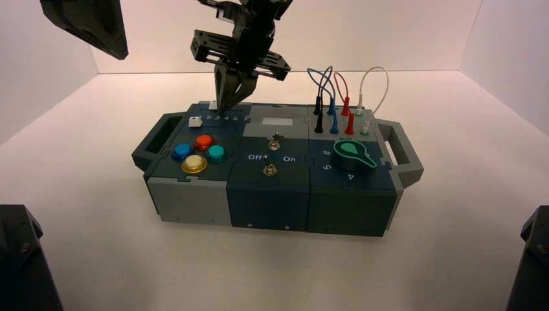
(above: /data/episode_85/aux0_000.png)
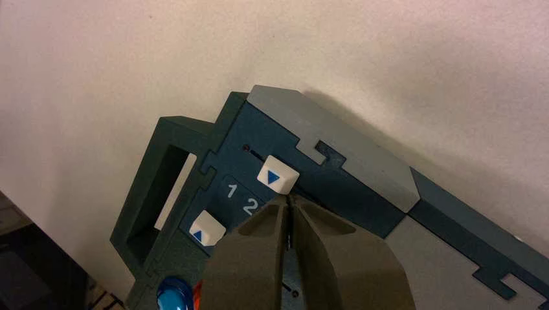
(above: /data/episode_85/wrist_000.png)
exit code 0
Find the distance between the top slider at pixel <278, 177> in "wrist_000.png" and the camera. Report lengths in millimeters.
136

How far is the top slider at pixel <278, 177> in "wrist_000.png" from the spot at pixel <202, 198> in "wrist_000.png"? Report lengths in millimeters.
61

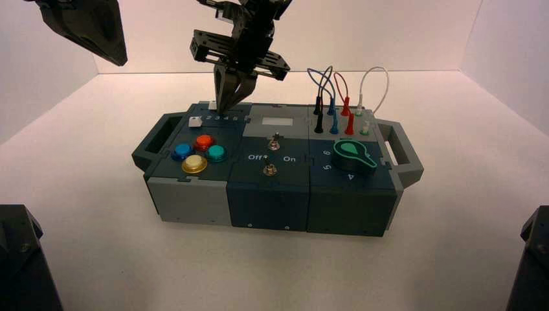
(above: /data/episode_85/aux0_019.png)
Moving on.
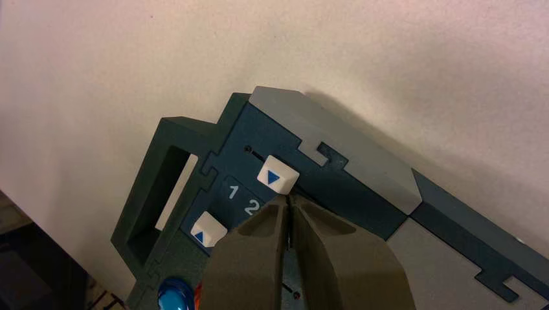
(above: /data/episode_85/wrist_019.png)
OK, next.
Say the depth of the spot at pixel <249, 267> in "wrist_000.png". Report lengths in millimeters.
71

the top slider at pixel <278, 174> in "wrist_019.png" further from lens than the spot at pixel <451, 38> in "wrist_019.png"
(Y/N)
N

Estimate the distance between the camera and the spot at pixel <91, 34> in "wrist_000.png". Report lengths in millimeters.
306

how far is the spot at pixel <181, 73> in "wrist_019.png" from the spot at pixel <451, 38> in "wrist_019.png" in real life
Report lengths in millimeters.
224

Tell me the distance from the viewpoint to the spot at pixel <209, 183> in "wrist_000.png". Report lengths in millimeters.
169

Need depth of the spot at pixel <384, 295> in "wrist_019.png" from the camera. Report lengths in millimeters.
69

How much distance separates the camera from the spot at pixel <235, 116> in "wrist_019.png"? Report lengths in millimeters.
154

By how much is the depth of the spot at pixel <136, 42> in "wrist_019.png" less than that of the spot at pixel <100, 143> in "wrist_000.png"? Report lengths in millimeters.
48

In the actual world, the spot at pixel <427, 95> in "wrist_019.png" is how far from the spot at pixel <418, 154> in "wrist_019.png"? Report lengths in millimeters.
43

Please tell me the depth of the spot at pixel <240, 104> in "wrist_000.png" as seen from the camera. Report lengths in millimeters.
152

